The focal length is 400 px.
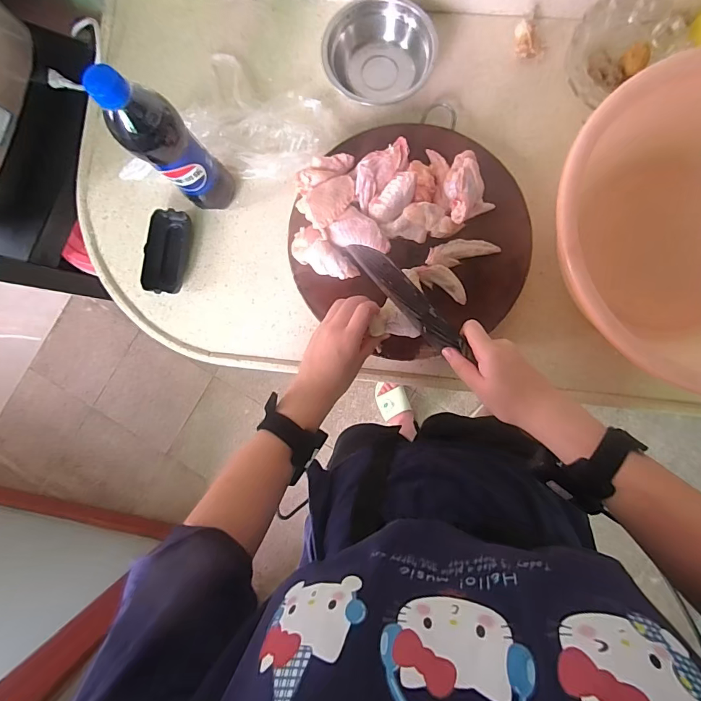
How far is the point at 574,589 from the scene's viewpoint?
22.2 cm

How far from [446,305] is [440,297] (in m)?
0.012

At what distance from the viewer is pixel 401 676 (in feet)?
0.640

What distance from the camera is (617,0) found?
18.44 inches

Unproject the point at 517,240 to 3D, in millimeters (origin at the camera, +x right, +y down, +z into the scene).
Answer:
(212, -140, 485)

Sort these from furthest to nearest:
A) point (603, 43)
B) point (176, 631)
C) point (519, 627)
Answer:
point (603, 43) > point (176, 631) > point (519, 627)

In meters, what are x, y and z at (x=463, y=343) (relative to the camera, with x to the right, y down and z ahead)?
(0.116, -0.009, 0.402)

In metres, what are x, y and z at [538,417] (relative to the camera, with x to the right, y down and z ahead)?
(0.174, 0.060, 0.365)

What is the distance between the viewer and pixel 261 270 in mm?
553

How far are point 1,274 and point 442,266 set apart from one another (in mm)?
641

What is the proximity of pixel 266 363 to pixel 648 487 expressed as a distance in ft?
1.416

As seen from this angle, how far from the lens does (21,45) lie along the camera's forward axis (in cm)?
53.0

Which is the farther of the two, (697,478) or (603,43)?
(697,478)

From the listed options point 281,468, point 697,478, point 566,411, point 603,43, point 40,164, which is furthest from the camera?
point 697,478

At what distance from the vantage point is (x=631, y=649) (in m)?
0.192

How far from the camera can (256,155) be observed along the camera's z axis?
0.535 meters

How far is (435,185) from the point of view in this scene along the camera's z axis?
48.6 cm

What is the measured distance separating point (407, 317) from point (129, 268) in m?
0.395

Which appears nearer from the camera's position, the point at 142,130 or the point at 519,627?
the point at 519,627

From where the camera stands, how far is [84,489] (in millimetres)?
1468

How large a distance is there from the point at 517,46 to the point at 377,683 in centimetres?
67.6

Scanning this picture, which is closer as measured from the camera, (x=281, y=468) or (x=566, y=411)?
(x=566, y=411)

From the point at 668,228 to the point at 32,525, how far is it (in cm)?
205.9
